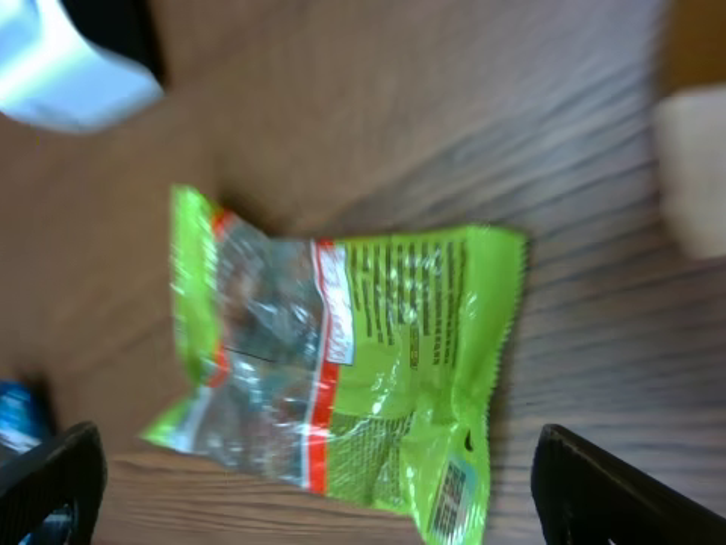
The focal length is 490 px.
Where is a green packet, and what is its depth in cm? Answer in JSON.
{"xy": [342, 333], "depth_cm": 21.3}
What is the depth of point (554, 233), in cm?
19.2
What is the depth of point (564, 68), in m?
0.180
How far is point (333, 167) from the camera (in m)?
0.236
